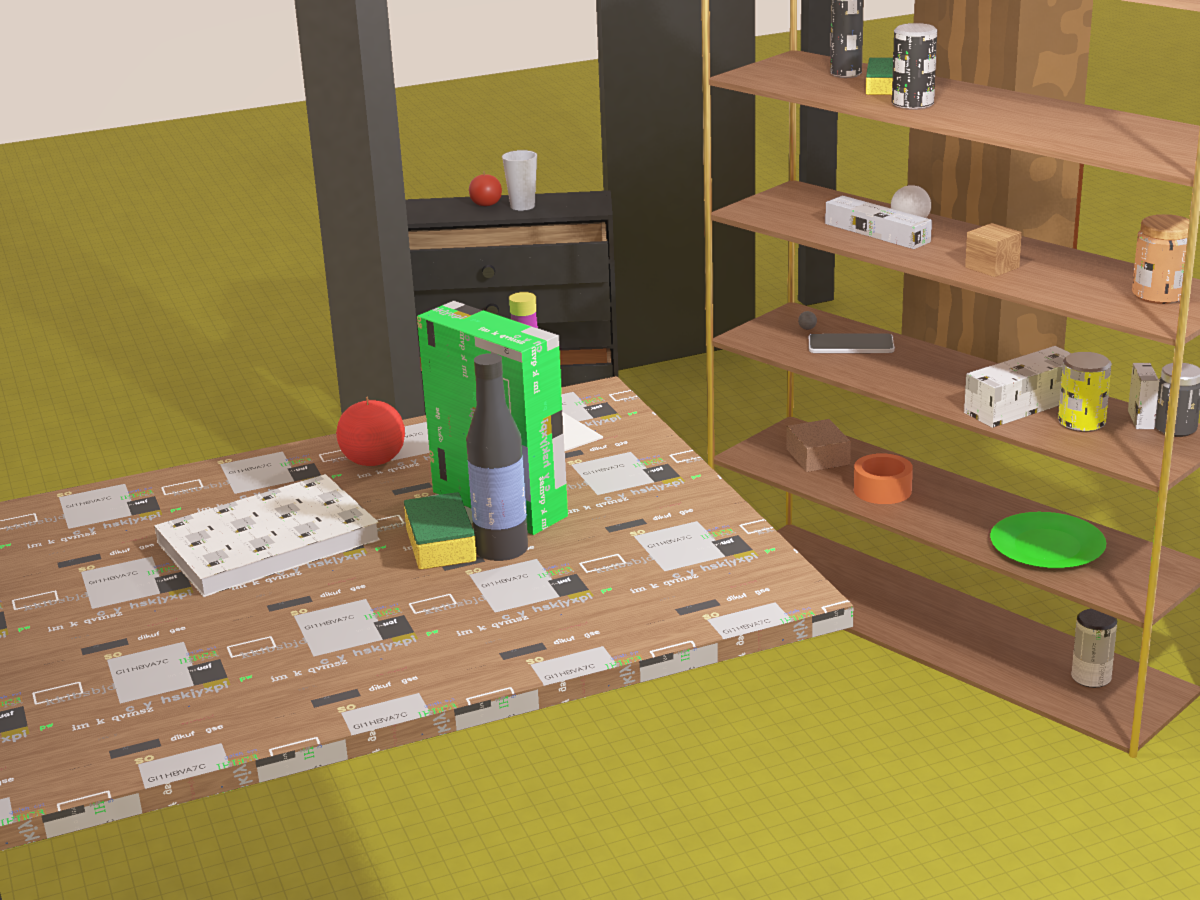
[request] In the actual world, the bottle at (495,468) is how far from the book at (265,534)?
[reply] around 0.28 m
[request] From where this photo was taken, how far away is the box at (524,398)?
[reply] around 1.98 m
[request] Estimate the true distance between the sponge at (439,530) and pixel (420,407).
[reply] around 1.46 m
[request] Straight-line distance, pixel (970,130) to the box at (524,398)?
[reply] around 1.08 m
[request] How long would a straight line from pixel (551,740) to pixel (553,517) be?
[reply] around 1.03 m
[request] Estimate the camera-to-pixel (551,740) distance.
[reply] around 3.02 m
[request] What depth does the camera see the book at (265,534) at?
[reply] around 2.04 m
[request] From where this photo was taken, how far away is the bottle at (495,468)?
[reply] around 1.96 m
